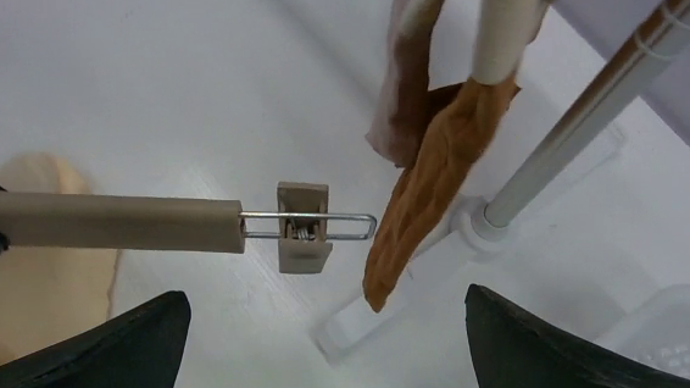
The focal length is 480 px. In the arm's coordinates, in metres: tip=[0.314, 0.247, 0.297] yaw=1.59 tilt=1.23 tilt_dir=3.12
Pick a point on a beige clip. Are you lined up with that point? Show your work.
Beige clip: pixel (304, 248)
Where the gripper would land, going straight down: (302, 372)
Error right in the image: about -0.006 m
Error up in the image: about 0.028 m
Image right, in the arm's axes = (cos(yaw), sin(yaw)) = (cos(1.59), sin(1.59)) = (-0.019, 1.000)
Image up, in the arm's axes = (-sin(yaw), cos(yaw)) = (-1.000, -0.019)
Move = error right * image right + error up * image up = -0.006 * (-0.019, 1.000) + 0.028 * (-1.000, -0.019) = (-0.028, -0.007) m
New position = tip + move = (0.314, 0.247) + (-0.028, -0.007) = (0.286, 0.240) m
Distance to move = sqrt((-0.028)^2 + (-0.007)^2) = 0.029 m
Lined up (within 0.02 m)? 0.029 >= 0.02, so no
